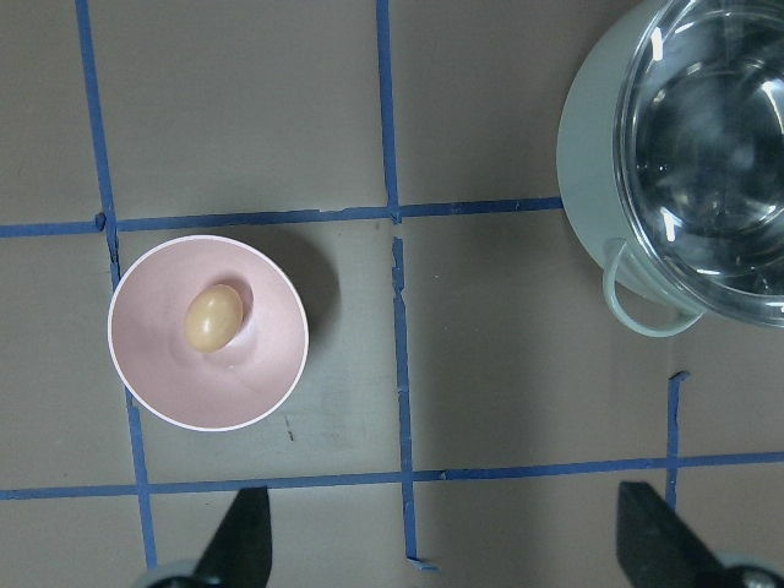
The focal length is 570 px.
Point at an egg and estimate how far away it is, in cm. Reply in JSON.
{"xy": [213, 317], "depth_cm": 44.8}
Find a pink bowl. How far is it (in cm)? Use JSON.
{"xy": [224, 388], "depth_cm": 47.2}
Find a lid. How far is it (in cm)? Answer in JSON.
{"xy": [701, 104], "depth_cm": 42.2}
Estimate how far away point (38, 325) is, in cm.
48.9
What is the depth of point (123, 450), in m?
0.508
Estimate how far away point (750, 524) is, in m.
0.523
